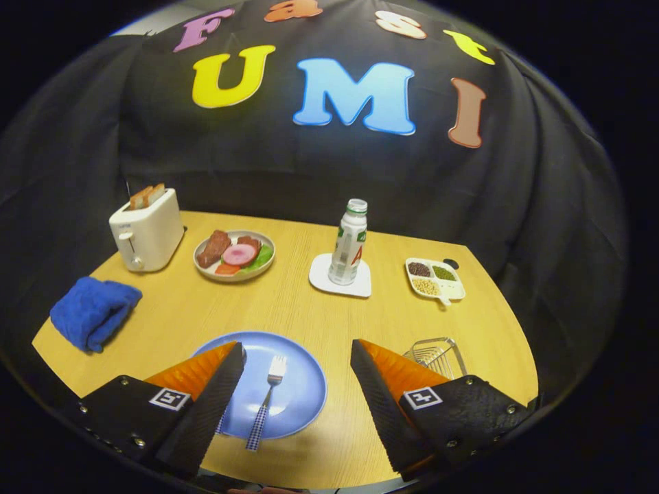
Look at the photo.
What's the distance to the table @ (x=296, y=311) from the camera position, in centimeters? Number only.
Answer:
39.5
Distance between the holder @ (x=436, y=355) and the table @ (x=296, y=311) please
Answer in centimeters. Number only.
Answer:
27.7
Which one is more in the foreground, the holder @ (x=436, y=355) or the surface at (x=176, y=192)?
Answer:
holder @ (x=436, y=355)
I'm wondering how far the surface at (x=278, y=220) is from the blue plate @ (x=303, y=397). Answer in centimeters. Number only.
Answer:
61.7
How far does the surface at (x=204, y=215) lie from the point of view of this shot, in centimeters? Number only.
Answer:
72.1
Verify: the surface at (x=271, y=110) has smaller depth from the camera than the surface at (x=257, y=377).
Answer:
No.
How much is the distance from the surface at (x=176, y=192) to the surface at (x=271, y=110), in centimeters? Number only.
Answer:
47.8
